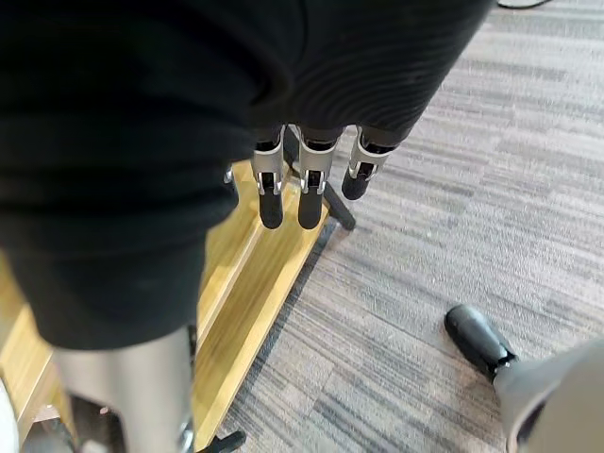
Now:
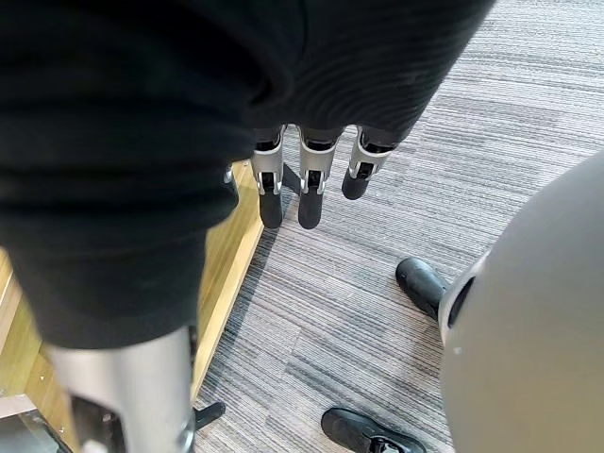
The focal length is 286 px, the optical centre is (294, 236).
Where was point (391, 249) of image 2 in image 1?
[440, 293]
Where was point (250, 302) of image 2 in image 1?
[282, 329]
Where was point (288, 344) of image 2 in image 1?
[318, 380]
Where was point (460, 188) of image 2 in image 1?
[521, 238]
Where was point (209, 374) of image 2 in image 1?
[234, 401]
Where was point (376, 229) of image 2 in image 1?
[424, 270]
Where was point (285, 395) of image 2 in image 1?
[311, 435]
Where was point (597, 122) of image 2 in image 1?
out of view
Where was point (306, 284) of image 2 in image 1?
[343, 318]
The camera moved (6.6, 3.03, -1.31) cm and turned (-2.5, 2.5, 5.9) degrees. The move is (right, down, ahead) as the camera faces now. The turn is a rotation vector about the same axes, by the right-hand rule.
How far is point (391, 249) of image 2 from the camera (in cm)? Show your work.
In image 1: (440, 293)
Lens distortion: small
With the camera's turn undone = (440, 293) rotated by (2.5, -2.5, -5.9) degrees = (428, 265)
Parallax in x = 428 - 391 = 37 px
Pixels from centre = 428 - 294 = 134 px
Depth = (focal length × move right - pixels from centre × move ahead) / parallax = (286 × 6.6 - 134 × (-1.31)) / 37 = (1887.6 - (-175.54)) / 37 = 2063.14 / 37 = 55.8 cm
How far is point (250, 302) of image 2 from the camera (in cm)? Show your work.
In image 1: (282, 329)
Lens distortion: small
With the camera's turn undone = (282, 329) rotated by (2.5, -2.5, -5.9) degrees = (279, 317)
Parallax in x = 279 - 250 = 29 px
Pixels from centre = 279 - 294 = -15 px
Depth = (focal length × move right - pixels from centre × move ahead) / parallax = (286 × 6.6 - (-15) × (-1.31)) / 29 = (1887.6 - 19.65) / 29 = 1867.95 / 29 = 64.4 cm
